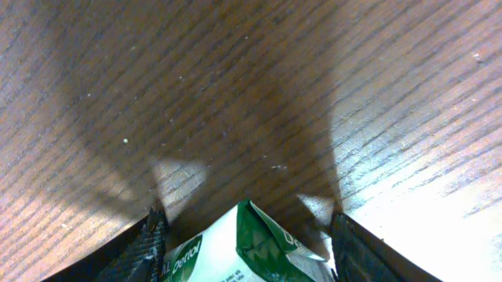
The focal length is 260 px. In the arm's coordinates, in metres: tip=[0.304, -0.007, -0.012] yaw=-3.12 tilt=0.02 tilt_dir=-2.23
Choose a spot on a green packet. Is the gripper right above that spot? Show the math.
Green packet: at (245, 250)
Where the gripper would land: (248, 227)
Error right in the image ≈ -0.001 m
Error up in the image ≈ 0.015 m (measured in the arm's xy plane; from this camera angle, the point appears below the landing spot)
Image right, in the arm's axes = (cos(yaw), sin(yaw)) = (cos(-3.12), sin(-3.12)) = (-1.000, -0.022)
Image up, in the arm's axes = (-sin(yaw), cos(yaw)) = (0.022, -1.000)
Move = error right × image right + error up × image up = -0.001 × (-1.000, -0.022) + 0.015 × (0.022, -1.000) = (0.001, -0.015) m
Goal = tip + move = (0.304, -0.007) + (0.001, -0.015) = (0.305, -0.022) m
Distance to move = √(0.001² + (-0.015)²) = 0.015 m
Lined up (within 0.02 m)? 0.015 < 0.02, so yes
